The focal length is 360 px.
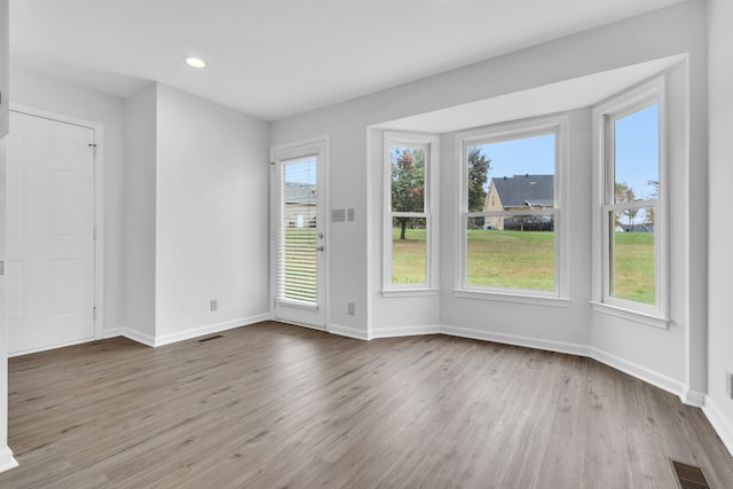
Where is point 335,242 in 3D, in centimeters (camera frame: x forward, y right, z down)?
(423, -37, -3)

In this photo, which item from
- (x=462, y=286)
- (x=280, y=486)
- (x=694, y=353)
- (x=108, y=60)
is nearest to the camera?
(x=280, y=486)

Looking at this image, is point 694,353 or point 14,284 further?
point 14,284

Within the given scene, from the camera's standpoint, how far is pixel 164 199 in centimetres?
371

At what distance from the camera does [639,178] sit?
2953 mm

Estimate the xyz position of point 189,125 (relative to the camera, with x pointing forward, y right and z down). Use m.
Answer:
(3.93, -1.91, -1.29)

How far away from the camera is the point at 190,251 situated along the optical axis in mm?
3973

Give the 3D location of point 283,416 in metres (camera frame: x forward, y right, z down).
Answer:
(2.23, -0.51, 1.05)

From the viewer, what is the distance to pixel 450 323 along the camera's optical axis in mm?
4121

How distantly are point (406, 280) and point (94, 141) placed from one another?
363 cm

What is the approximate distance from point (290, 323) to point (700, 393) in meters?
3.88

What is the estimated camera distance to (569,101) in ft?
10.5

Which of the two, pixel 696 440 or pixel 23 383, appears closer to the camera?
pixel 696 440

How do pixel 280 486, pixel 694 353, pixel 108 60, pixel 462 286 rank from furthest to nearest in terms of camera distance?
pixel 462 286
pixel 108 60
pixel 694 353
pixel 280 486

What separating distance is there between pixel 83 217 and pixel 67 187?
0.32m

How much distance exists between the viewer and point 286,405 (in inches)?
93.3

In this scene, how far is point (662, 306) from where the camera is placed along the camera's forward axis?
2.67m

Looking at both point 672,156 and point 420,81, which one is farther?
point 420,81

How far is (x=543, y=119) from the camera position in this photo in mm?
3561

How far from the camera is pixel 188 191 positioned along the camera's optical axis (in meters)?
3.94

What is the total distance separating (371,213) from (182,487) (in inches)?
115

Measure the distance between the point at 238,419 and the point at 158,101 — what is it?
3171 millimetres

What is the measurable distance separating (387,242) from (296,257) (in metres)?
1.27
